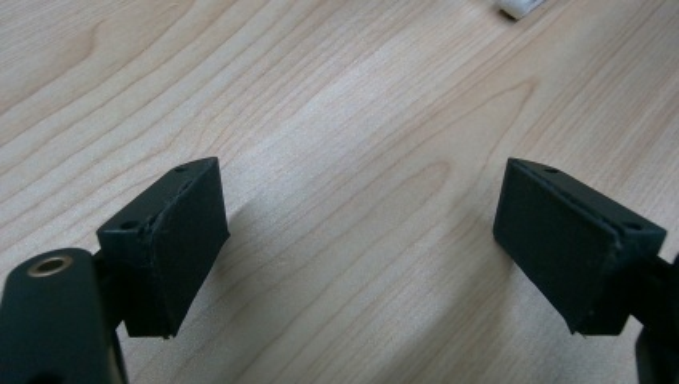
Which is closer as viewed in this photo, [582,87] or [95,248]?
[95,248]

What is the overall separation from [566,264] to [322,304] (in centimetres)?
5.9

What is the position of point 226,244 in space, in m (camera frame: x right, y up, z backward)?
(-0.032, -0.015, -0.101)

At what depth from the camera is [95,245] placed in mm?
98

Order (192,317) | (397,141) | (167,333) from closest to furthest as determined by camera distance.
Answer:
(167,333)
(192,317)
(397,141)

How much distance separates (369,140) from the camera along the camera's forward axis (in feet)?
0.38

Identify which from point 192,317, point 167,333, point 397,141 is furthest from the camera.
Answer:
point 397,141

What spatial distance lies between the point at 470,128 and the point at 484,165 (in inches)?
0.56

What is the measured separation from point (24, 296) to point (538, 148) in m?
0.14

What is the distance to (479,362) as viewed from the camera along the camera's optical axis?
0.09 m

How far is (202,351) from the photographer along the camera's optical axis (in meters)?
0.09

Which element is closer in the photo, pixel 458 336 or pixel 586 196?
pixel 586 196

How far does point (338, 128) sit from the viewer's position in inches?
4.56

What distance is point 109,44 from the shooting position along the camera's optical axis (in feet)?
0.42

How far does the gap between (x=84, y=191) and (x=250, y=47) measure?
74 millimetres

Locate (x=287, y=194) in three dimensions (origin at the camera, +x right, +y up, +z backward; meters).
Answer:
(-0.015, -0.001, -0.106)

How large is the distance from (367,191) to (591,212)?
0.06 metres

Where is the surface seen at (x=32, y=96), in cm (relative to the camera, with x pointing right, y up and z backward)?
(-10.4, 3.2, -11.7)

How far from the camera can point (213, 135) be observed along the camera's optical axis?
0.11 meters

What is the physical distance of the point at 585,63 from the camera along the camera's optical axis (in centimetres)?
13.1

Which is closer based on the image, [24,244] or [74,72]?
[24,244]

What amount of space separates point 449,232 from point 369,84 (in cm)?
5.9

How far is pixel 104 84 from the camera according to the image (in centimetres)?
12.0
